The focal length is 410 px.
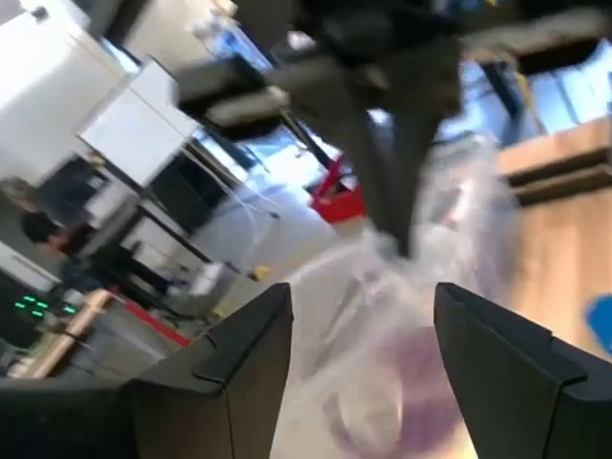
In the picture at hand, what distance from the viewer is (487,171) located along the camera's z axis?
571 mm

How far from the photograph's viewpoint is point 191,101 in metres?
0.198

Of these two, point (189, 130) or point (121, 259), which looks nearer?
point (121, 259)

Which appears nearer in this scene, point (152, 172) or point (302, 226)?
point (302, 226)

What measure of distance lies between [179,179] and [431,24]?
18.097 ft

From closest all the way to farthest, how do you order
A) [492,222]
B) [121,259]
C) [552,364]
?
[552,364], [492,222], [121,259]

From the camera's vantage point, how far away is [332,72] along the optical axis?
0.176 metres

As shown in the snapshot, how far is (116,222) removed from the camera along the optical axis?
3291 mm

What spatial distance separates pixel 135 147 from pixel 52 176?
65.03 inches

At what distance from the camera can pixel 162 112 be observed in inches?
194.06

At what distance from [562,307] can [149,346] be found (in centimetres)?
323.3

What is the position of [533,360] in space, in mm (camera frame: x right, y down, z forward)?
(36, 21, 62)

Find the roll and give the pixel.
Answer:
(404,364)

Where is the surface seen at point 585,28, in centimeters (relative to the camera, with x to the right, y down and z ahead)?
(11.1, -8.0, 15.7)

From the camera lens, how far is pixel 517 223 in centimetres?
64.1

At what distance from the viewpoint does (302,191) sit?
4.159 m

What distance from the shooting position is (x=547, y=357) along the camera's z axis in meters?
0.063

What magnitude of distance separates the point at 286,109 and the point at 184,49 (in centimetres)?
514.0
